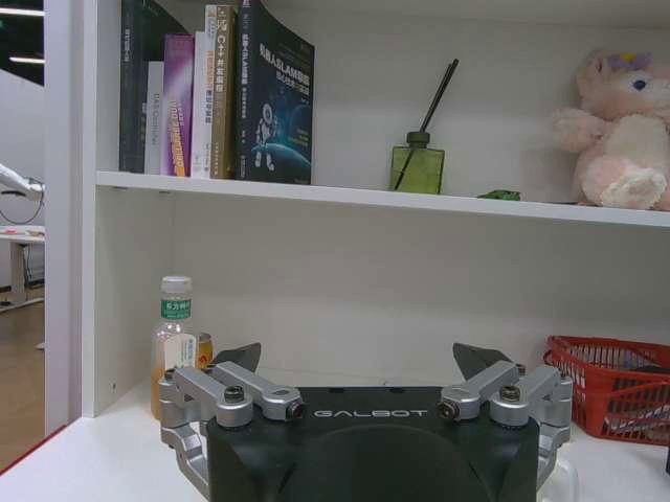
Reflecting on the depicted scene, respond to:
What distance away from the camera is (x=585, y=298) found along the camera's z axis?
2.478ft

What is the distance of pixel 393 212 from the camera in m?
0.658

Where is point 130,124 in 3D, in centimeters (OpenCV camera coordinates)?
(-29.3, -18.9, 58.4)

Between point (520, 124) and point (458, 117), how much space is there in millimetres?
112

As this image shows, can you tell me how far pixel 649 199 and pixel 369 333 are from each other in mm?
480

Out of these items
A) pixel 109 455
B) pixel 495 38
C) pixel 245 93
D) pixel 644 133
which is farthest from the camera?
pixel 495 38

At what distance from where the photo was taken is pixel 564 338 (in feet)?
2.471

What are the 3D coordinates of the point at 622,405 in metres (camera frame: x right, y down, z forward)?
(0.418, 0.216, 0.598)

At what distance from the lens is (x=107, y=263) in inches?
22.64

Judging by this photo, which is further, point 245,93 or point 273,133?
point 273,133

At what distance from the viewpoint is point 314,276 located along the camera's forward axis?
2.538ft

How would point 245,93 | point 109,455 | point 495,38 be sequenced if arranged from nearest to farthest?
point 109,455 → point 245,93 → point 495,38

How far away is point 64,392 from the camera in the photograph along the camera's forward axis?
2.713 ft

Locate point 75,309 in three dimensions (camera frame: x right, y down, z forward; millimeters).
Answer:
(-507, 101, 799)

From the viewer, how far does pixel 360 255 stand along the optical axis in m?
0.765

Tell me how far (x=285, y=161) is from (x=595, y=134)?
484mm

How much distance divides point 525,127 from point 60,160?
2.828ft

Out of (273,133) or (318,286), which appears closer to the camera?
(273,133)

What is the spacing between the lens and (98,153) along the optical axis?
0.539 meters

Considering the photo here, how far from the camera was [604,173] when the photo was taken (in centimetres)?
56.6

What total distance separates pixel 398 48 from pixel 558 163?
1.148ft

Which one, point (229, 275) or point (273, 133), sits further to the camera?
point (229, 275)

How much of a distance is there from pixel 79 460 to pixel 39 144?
4.683 metres
